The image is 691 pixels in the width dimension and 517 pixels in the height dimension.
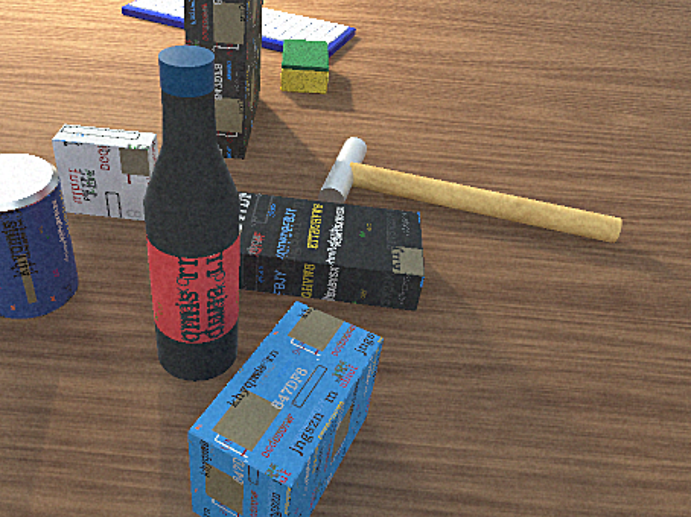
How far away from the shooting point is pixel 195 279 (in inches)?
15.57

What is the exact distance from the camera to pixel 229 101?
2.150ft

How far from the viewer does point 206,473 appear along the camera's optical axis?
34.7cm

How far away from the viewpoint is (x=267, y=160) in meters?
0.704

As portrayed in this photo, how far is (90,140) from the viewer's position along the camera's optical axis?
54.6cm

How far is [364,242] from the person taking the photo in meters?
0.541

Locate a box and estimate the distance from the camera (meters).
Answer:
(227,15), 0.600 meters

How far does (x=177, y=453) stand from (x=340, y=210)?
0.845 feet

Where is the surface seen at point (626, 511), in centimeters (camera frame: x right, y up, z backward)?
(17.5, -15.8, -42.3)

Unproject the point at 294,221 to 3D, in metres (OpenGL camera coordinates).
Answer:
(-0.045, 0.032, -0.553)

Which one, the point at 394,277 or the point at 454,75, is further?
the point at 454,75

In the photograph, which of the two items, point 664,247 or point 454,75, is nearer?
point 664,247

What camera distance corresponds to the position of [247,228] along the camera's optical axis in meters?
0.537

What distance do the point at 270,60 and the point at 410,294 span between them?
1.744ft

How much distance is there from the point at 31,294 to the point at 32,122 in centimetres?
33.7

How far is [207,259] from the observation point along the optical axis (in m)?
0.389

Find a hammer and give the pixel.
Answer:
[460,196]

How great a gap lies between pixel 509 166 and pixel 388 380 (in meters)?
0.368

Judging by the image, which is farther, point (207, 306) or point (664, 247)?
point (664, 247)
